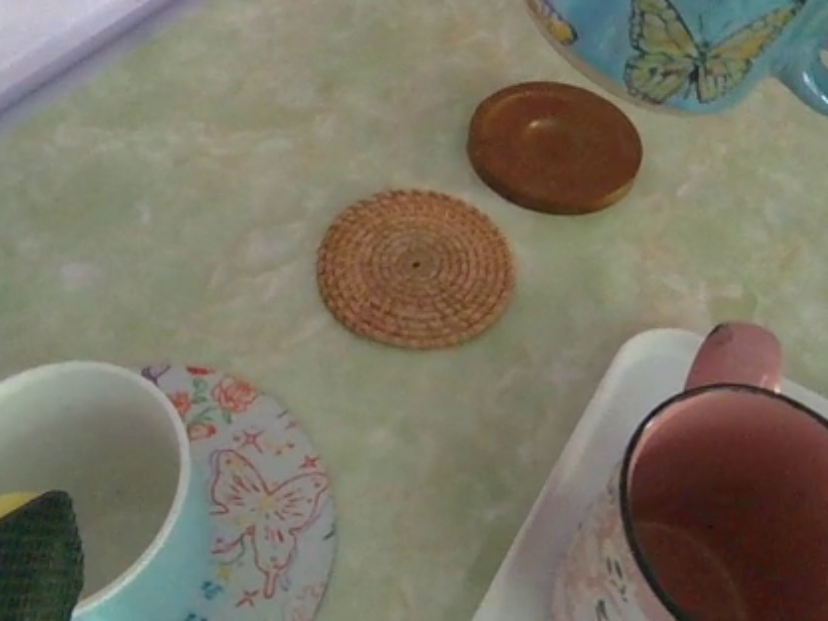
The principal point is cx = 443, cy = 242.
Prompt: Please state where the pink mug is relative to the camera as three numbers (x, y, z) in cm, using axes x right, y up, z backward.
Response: [11.2, -12.9, -32.3]

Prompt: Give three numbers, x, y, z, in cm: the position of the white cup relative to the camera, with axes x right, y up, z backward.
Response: [-14.2, -7.9, -28.0]

